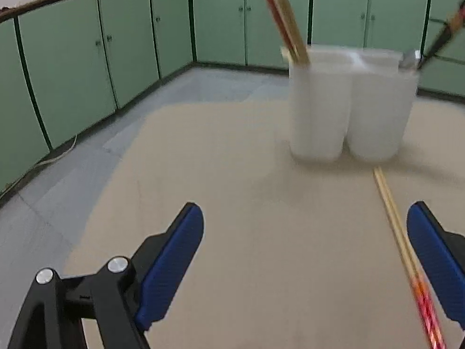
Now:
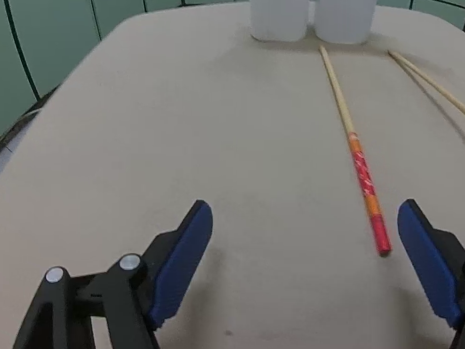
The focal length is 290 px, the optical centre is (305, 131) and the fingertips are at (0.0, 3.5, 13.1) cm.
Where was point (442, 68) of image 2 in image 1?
out of view
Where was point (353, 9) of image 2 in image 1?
[387, 129]
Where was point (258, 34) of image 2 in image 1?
[298, 153]
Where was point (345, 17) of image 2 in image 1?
[379, 137]
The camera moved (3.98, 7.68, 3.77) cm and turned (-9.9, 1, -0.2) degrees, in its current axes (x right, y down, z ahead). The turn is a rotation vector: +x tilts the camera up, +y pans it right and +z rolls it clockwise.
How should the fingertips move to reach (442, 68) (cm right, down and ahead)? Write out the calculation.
In image 1: out of view, so can't triangulate
Depth ≈ 29.8 cm
Right of the camera ≈ 15.6 cm
Down from the camera ≈ -7.1 cm
From the fingertips = (right, down, depth) - fingertips = (15.6, -7.1, 29.8) - (0.0, 3.5, 13.1) = (15.6, -10.6, 16.7) cm
Between the fingers? no
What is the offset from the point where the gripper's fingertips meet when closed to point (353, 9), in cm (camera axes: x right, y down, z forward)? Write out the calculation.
In image 1: (387, 129)
Lens distortion: too large to triangulate
Depth ≈ 30.0 cm
Right of the camera ≈ 5.3 cm
Down from the camera ≈ -13.6 cm
From the fingertips = (right, down, depth) - fingertips = (5.3, -13.6, 30.0) - (0.0, 3.5, 13.1) = (5.3, -17.1, 16.9) cm
Between the fingers? no
